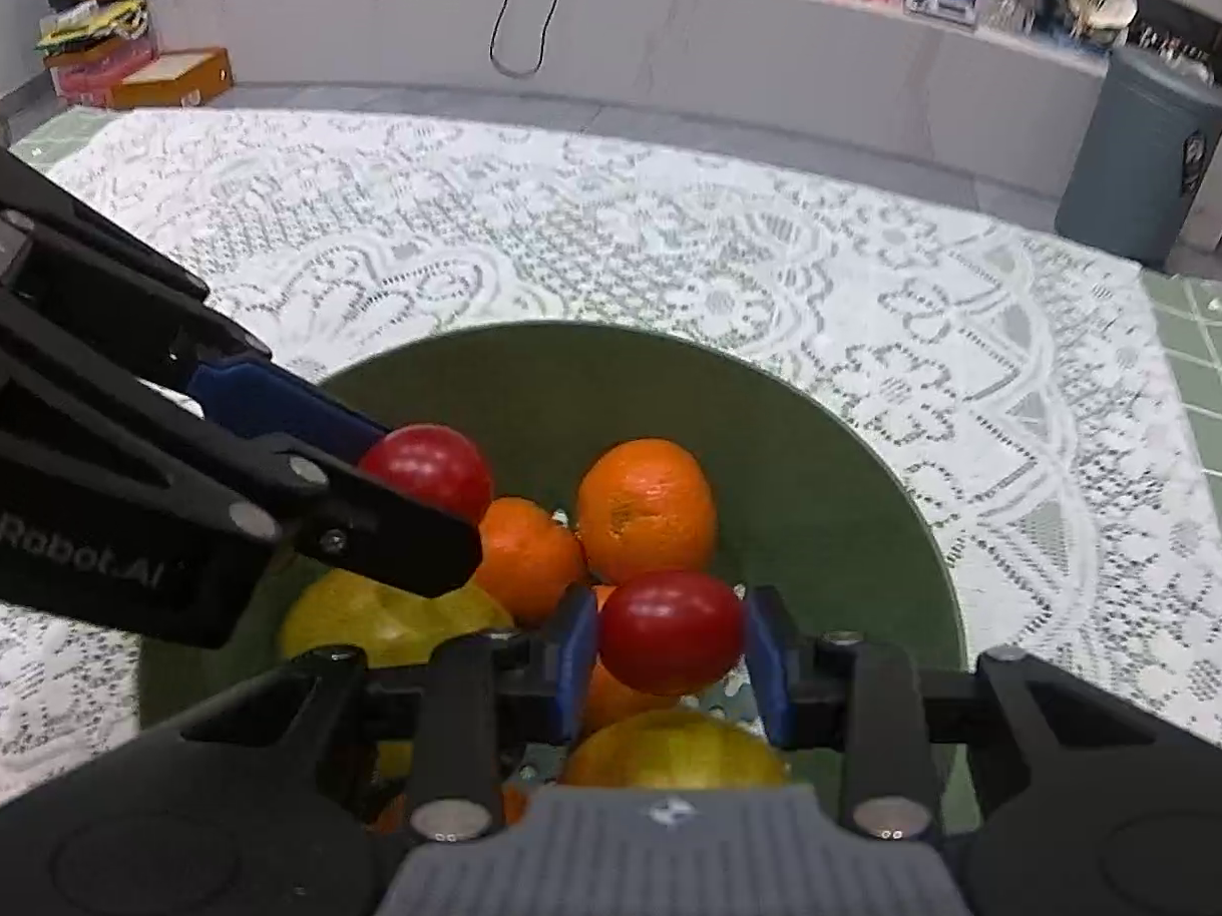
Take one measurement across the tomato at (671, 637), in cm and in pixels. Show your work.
True span ~ 2.7 cm
Opposite edges: (671, 570), (671, 695)
Span in pixels = 695 - 570 = 125 px
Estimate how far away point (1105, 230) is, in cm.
119.9
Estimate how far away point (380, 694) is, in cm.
8.8
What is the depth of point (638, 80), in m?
1.442
